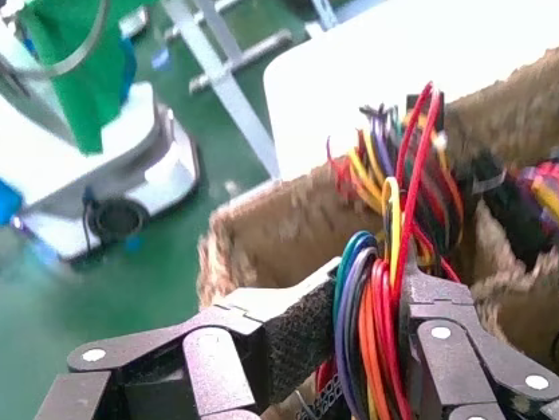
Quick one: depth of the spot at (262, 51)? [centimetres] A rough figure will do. 243 centimetres
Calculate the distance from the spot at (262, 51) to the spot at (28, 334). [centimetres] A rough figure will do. 137 centimetres
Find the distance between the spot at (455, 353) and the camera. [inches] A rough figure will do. 4 inches
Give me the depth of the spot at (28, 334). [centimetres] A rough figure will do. 188 centimetres
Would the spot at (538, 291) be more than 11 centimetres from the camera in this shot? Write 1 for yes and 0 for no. 1
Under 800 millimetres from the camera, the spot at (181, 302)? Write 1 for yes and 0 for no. 0
